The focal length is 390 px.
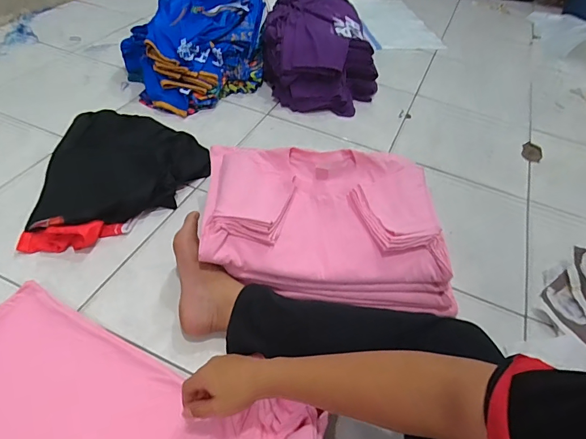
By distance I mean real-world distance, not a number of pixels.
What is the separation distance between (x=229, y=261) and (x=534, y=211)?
0.865 metres

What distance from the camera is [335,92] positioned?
1.303m

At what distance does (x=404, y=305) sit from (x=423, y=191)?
263 millimetres

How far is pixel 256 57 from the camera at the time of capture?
1.480 m

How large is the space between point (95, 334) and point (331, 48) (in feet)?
3.588

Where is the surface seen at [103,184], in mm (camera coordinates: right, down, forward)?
(-447, -82, 930)

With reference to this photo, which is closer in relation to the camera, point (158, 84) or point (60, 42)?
point (158, 84)

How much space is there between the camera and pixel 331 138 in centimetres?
122.6

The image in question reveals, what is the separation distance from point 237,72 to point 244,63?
0.130ft

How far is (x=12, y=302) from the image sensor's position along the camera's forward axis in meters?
0.711

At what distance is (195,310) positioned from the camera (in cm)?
70.0

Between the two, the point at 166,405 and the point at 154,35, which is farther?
the point at 154,35

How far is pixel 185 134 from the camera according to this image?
3.695ft

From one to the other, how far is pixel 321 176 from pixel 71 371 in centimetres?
60.7

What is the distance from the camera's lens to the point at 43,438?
0.598 metres

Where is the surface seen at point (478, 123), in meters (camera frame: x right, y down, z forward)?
(0.633, -0.329, 1.349)

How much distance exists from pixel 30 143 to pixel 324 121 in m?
0.853

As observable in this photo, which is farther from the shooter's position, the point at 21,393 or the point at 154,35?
the point at 154,35

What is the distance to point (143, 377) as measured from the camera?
2.170ft

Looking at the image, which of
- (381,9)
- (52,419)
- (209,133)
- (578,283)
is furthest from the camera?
(381,9)

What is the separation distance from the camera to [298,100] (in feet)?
4.233

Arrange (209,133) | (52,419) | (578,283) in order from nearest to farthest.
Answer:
(52,419) → (578,283) → (209,133)

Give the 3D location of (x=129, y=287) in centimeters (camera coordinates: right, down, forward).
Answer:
(-32.5, 13.6, 78.3)
